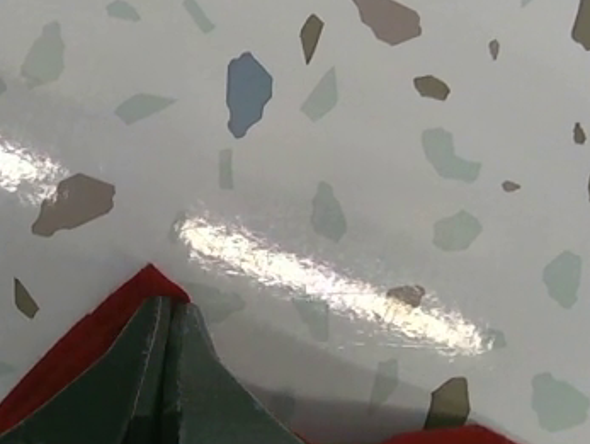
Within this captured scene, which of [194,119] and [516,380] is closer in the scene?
[194,119]

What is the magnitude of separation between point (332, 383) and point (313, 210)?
47mm

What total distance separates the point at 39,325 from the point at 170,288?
0.034 m

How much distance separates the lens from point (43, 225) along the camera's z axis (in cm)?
16.1

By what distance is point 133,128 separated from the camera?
0.544ft

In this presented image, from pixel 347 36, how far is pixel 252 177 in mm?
46

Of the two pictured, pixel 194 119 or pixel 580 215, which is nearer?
pixel 194 119

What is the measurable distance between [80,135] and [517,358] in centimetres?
13.4

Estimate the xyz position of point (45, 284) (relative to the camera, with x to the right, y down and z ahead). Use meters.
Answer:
(-0.063, 0.016, 0.162)

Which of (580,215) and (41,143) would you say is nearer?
(41,143)

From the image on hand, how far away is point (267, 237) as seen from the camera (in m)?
0.175

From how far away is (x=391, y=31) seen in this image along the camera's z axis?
0.596 feet

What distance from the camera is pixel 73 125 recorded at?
6.38 inches

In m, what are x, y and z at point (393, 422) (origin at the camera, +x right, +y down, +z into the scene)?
(0.026, 0.054, 0.186)

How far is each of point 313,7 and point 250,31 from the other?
0.018m

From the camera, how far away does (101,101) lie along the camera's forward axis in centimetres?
16.3

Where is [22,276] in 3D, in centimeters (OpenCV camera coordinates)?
(-6.9, 1.4, 16.0)

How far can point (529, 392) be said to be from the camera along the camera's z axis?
196 millimetres

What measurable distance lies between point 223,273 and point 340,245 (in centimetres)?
3.2

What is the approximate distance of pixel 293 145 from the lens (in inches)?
6.94

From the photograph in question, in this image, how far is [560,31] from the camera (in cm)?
19.4
